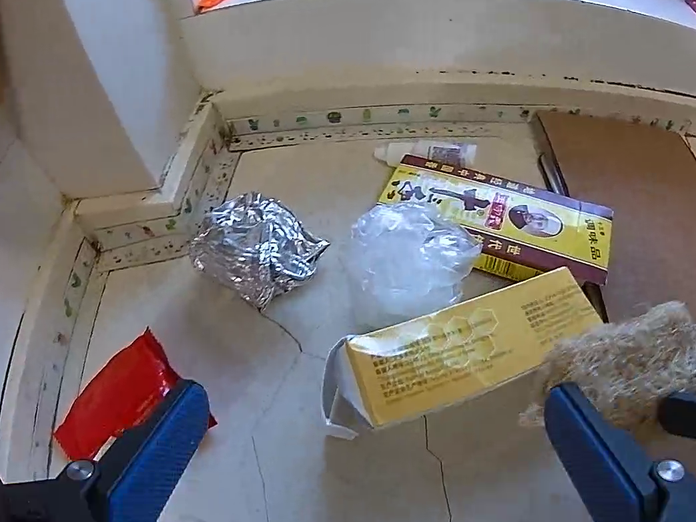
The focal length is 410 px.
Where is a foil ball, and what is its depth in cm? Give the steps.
Position in the image: (257, 249)
Edge pixels: (231, 288), (285, 206)
Apparent size = √((285 - 231)² + (288 - 206)²) = 98 px
Physical size ≈ 5.9 cm
Depth = focal length · physical size / apparent size = 410 · 5.9 / 98 = 24.7 cm
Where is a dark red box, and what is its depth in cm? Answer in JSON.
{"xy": [517, 226], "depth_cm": 23.5}
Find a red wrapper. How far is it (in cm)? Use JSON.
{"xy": [120, 393], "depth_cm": 19.7}
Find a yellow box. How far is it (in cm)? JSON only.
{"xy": [457, 356], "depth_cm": 17.2}
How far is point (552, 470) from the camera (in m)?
0.185
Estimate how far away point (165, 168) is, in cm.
24.5
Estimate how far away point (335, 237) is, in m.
0.273
